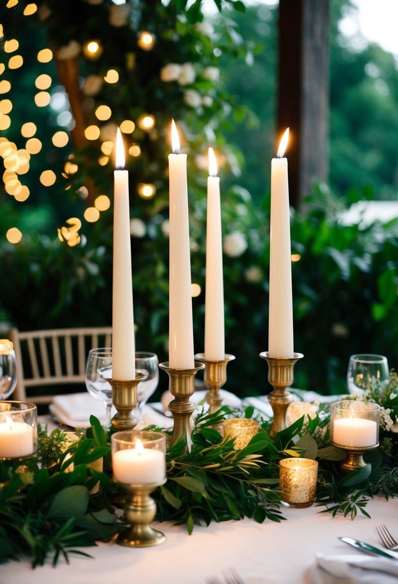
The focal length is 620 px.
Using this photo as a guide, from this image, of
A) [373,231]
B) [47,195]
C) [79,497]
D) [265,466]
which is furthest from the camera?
[47,195]

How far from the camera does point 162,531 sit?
87cm

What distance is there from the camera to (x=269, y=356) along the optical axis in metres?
1.03

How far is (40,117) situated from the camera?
20.6 ft

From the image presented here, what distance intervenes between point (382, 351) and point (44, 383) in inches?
55.0

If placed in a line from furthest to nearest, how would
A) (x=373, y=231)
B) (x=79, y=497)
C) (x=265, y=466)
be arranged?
(x=373, y=231)
(x=265, y=466)
(x=79, y=497)

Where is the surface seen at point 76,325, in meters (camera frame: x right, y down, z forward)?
(-0.57, 0.15, 2.87)

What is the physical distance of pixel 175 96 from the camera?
2.78 meters

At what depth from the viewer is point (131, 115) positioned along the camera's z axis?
2.74m

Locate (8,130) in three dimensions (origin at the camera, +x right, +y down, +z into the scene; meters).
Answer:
(-1.70, -1.44, 5.55)

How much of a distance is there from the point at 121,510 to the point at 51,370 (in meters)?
2.14

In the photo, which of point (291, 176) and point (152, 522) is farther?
point (291, 176)

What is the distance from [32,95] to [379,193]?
439 cm

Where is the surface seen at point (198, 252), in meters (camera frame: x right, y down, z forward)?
(0.00, -0.18, 2.81)

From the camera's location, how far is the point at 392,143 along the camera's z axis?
8.02 m

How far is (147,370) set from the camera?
1322 millimetres

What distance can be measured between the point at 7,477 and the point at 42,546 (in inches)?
4.6

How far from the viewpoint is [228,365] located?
9.79 ft

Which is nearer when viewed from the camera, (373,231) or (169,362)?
(169,362)

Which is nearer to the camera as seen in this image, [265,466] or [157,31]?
[265,466]

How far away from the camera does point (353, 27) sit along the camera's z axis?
24.8 feet

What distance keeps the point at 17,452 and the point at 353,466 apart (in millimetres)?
516

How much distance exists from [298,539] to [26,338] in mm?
1624
